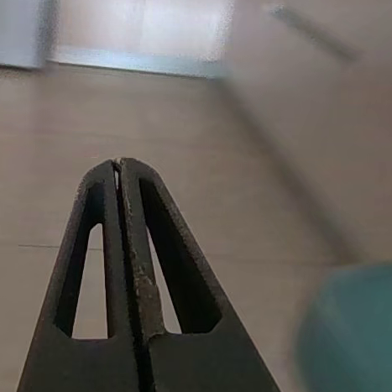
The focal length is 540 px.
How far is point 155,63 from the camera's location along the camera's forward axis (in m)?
2.37

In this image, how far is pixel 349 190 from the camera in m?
1.44

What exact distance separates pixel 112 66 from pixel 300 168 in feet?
3.46

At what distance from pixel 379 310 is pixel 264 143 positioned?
171.7cm

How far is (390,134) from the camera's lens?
4.268 feet

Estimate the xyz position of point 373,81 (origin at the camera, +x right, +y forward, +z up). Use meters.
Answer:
(0.401, 1.369, 0.267)

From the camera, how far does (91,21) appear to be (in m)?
2.18

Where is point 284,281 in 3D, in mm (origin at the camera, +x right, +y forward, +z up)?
(206, 1379, -205)

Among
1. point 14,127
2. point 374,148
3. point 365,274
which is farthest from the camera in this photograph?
point 14,127

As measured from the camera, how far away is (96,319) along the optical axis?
3.584 ft

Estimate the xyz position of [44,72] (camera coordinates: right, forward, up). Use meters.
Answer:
(-0.621, 2.149, 0.515)

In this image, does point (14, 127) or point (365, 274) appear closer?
point (365, 274)

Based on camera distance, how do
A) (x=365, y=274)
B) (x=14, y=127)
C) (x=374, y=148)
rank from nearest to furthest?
(x=365, y=274)
(x=374, y=148)
(x=14, y=127)

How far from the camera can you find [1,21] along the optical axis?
1991mm

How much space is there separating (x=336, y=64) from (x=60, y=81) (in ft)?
3.55

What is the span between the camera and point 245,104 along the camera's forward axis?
6.853 ft

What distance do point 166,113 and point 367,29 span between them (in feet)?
2.78

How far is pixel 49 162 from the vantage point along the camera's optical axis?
1583 millimetres

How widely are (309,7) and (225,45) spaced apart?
0.68m

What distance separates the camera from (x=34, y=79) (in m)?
2.07

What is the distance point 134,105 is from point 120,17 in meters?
0.43

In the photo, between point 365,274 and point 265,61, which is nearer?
point 365,274

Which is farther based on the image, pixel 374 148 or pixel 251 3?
pixel 251 3
